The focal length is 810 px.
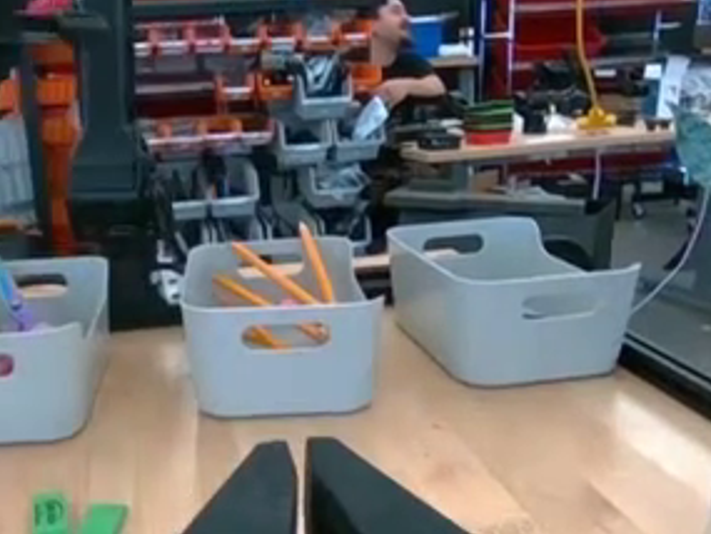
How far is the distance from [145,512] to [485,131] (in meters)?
2.29

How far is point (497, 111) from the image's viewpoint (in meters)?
2.60

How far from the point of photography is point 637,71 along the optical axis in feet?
10.26

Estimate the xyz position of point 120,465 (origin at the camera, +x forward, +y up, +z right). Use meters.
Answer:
(0.478, -0.123, -0.146)

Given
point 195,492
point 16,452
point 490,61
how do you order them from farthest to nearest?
point 490,61
point 16,452
point 195,492

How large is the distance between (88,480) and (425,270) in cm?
30.6

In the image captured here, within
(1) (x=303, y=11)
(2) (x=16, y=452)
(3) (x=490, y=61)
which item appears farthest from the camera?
(3) (x=490, y=61)

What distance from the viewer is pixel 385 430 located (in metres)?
0.53

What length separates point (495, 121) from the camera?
2598 mm

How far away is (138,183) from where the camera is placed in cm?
68.9

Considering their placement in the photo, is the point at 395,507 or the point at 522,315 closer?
the point at 395,507

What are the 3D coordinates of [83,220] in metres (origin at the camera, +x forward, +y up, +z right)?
(0.705, 0.042, -0.246)

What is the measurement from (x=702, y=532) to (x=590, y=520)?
52 mm

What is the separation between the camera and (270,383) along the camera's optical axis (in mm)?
536

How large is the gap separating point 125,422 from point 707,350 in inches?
103.06

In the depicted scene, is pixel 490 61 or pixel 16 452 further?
pixel 490 61

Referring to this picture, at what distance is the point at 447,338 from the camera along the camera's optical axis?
2.025ft

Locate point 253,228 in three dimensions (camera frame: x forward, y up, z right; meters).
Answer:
(2.369, 0.112, -0.308)

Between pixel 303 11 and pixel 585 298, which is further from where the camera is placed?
pixel 303 11

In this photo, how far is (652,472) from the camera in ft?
1.59

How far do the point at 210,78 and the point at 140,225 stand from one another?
174.7cm

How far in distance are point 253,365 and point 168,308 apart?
0.23 meters

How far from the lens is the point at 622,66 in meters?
3.14
